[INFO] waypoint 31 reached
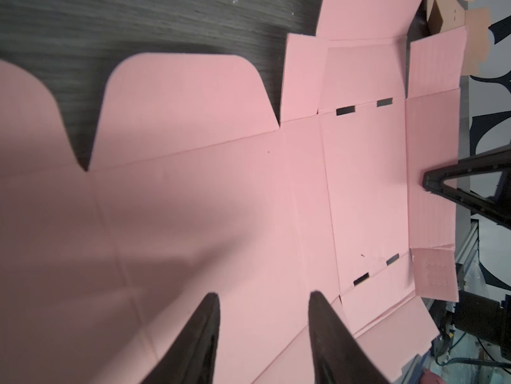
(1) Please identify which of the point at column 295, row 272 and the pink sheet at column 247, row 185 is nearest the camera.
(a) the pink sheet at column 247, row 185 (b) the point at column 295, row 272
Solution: a
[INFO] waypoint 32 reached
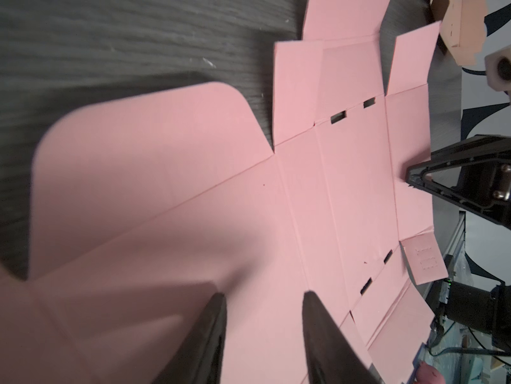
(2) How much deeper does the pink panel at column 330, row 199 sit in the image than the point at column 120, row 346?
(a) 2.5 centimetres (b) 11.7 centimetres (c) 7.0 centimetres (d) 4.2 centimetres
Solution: c
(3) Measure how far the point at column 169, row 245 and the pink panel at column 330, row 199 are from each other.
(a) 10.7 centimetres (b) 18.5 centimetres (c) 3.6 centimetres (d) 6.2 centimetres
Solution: a
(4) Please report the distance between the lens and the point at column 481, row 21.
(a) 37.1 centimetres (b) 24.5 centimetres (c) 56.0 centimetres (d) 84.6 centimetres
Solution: a
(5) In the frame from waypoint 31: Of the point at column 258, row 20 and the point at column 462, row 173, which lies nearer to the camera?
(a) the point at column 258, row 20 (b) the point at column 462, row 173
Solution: a
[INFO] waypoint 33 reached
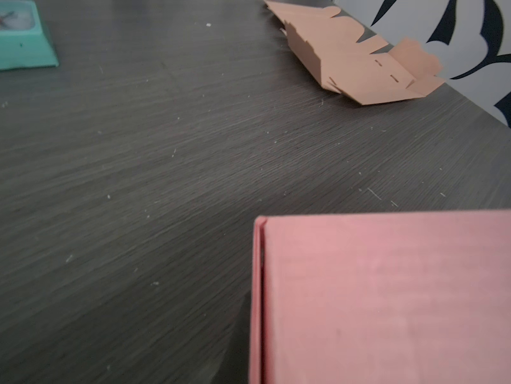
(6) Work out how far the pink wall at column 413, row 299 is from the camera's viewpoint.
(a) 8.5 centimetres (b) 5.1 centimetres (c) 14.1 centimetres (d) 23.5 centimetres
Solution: b
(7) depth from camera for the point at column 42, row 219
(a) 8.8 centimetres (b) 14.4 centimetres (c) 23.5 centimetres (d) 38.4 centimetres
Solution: b
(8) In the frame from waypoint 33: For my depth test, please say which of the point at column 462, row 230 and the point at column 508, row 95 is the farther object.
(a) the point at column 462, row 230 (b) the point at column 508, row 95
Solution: b
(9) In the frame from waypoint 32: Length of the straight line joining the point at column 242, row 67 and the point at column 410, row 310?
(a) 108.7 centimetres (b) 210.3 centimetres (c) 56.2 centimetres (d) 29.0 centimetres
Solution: d
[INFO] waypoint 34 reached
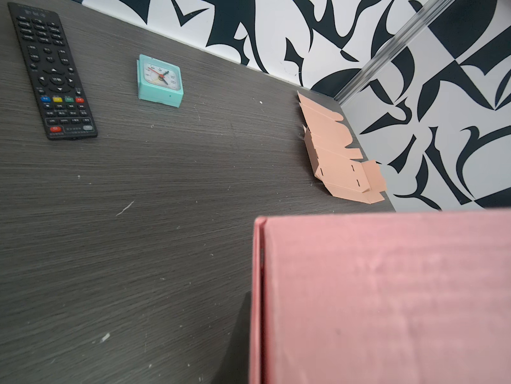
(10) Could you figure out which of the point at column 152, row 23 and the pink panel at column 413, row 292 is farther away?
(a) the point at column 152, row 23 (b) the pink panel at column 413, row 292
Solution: a
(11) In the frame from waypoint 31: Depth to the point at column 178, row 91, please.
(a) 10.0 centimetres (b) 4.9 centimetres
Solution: a
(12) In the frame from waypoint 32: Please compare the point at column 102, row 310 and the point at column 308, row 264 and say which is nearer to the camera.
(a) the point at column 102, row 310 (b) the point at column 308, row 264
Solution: a
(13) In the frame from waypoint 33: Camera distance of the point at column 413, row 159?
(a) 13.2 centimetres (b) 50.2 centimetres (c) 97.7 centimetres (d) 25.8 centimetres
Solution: d
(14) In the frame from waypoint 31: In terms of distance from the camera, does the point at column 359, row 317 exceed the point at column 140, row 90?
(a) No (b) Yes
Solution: b
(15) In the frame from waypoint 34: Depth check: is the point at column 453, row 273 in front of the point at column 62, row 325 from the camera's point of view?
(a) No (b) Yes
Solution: b
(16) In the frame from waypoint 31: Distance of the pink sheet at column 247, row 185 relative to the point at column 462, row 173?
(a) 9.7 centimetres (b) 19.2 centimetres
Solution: b
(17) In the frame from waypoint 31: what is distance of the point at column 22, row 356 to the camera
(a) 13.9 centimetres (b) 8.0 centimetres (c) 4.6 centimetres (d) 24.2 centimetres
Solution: b
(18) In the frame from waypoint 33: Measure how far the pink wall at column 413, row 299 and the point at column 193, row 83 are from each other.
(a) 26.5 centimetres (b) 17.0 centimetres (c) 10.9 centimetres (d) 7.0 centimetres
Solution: a
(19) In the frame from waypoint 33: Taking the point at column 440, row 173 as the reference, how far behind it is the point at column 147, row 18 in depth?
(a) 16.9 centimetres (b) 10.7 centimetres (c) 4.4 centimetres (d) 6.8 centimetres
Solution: c
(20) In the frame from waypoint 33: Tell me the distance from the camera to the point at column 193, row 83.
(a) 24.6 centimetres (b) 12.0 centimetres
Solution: a
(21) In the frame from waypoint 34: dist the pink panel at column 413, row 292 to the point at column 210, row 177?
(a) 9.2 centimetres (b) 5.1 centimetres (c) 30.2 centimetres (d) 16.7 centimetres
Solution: c
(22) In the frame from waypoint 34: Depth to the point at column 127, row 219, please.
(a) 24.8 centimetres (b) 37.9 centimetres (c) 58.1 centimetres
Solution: a
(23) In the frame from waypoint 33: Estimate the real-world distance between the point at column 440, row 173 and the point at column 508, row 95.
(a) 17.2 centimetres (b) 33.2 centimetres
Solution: b
